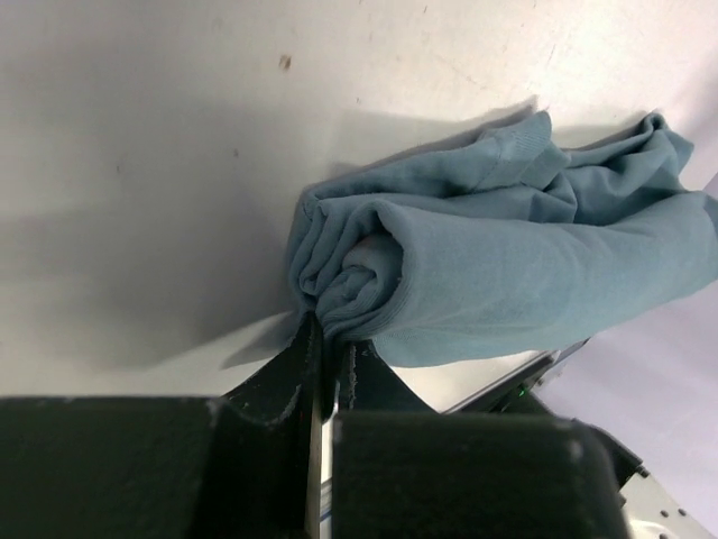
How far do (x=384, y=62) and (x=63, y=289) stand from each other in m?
0.093

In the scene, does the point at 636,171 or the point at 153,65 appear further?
the point at 636,171

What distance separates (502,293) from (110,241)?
0.110 m

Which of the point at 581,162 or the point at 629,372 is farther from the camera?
the point at 629,372

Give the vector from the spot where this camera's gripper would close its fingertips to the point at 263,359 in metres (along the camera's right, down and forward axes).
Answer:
(-0.030, 0.015, 0.016)

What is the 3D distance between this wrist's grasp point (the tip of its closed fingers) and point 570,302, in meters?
0.087

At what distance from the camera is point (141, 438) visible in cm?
3.2

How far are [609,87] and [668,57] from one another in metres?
0.049

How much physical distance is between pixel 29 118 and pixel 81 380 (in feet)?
0.237

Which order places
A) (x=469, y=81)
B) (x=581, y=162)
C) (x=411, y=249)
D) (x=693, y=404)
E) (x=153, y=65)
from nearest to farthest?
1. (x=153, y=65)
2. (x=411, y=249)
3. (x=469, y=81)
4. (x=581, y=162)
5. (x=693, y=404)

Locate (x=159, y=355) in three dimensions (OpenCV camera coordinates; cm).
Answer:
(-5.9, 2.5, 13.0)

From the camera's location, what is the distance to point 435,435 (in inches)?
1.28

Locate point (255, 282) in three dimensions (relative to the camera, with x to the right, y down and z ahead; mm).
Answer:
(-31, 3, 135)

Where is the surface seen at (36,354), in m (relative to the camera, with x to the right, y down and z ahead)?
(-0.076, 0.019, 0.103)

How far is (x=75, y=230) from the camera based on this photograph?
0.090 meters

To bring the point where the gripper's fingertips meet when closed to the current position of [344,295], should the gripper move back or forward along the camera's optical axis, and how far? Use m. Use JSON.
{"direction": "back", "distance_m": 0.022}

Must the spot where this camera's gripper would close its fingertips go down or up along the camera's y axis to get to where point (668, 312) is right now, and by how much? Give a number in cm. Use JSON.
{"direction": "down", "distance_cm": 4.2}

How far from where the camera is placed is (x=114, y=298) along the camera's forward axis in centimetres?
10.7

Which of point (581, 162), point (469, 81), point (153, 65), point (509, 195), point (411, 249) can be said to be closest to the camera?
point (153, 65)

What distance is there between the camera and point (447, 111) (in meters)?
0.139

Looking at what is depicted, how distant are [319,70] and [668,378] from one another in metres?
0.765

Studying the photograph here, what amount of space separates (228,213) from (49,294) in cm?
4.3

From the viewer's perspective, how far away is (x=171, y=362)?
13.4cm

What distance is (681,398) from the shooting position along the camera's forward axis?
649 millimetres

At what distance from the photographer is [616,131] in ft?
0.778

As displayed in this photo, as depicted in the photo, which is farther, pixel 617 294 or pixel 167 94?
pixel 617 294

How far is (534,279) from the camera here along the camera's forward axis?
0.146 meters
